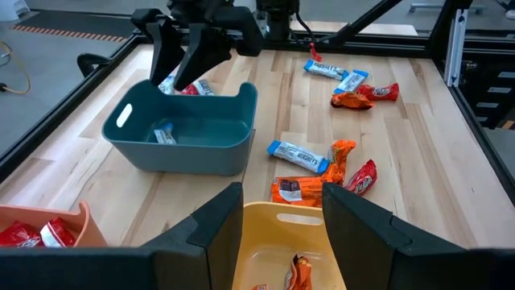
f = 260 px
Q1. Cutting the print down the middle and keeping only the left piece, would you still have most of the red candy near (x=376, y=93)?
A1. No

Q2. Turned upside down by a half turn, would the image show the red candy near (x=376, y=93) in its right half?
A2. No

